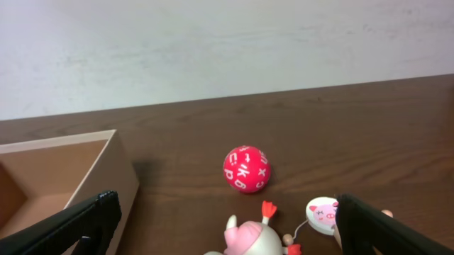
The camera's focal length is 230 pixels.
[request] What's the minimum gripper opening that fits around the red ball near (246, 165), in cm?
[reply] About 6.0 cm.
